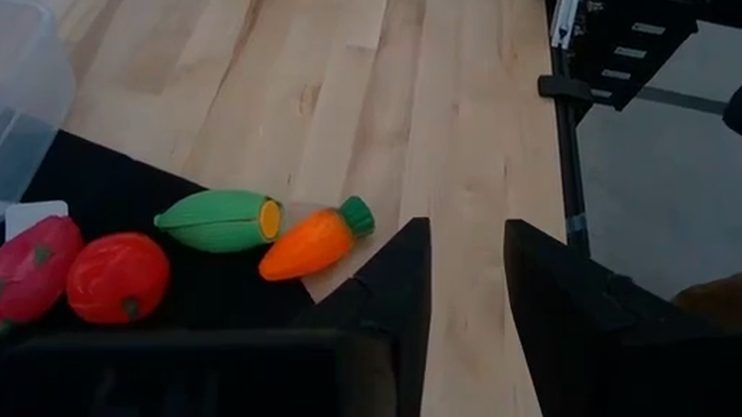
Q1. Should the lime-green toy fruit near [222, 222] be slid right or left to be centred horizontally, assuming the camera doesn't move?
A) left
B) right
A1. B

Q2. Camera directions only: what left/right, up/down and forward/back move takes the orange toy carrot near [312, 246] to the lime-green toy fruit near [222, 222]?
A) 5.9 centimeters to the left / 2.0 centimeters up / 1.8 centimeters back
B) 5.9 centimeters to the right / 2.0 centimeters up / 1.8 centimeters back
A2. A

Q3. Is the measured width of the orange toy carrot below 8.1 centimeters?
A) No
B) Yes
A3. B

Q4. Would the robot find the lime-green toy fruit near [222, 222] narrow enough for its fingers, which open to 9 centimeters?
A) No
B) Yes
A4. B

